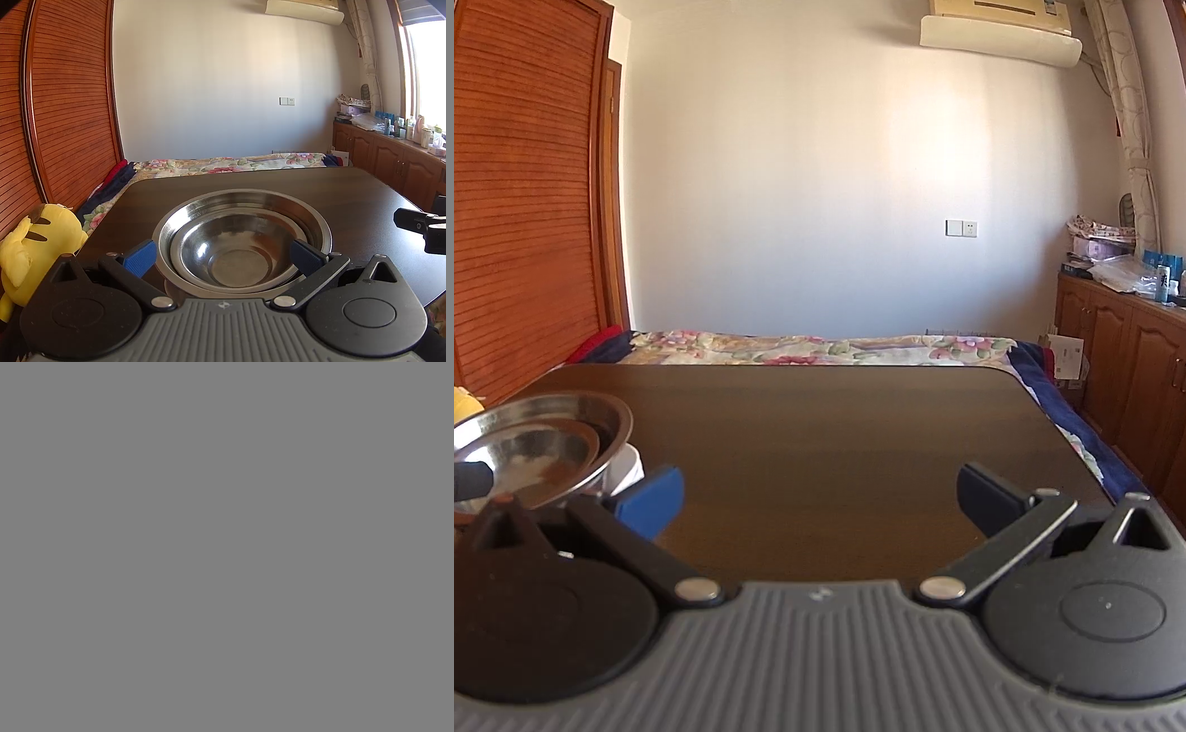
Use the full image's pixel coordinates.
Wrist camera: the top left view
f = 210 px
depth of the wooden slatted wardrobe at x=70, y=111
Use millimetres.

Around 716 millimetres.

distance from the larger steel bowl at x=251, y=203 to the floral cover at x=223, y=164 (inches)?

approx 47.5 inches

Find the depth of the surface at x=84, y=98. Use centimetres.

Looks like 81.5 centimetres.

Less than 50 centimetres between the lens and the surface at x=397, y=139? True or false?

False

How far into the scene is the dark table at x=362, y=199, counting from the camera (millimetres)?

Depth: 369 millimetres.

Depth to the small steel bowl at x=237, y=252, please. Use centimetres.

It's roughly 21.8 centimetres from the lens.

